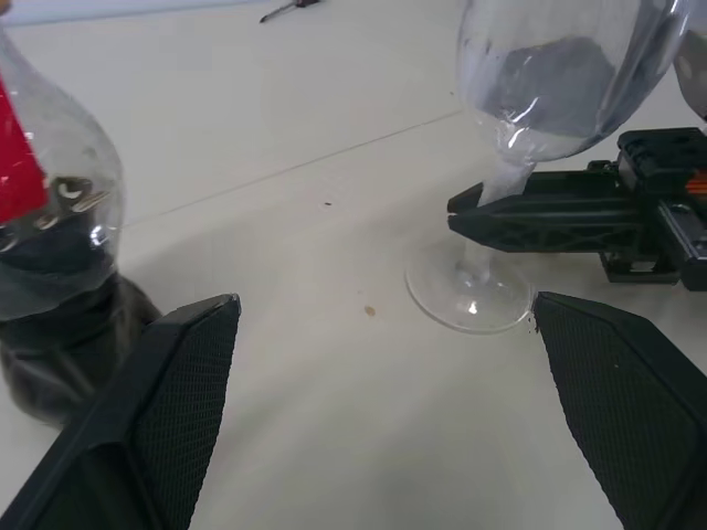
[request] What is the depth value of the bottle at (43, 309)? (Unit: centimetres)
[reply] 11.8 cm
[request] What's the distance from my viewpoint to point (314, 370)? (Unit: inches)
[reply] 7.5 in
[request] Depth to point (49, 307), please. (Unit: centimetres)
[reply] 11.8 cm
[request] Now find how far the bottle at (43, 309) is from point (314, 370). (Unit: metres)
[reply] 0.104 m
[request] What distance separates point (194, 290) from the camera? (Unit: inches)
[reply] 8.4 in
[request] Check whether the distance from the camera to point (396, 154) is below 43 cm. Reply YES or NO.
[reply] YES
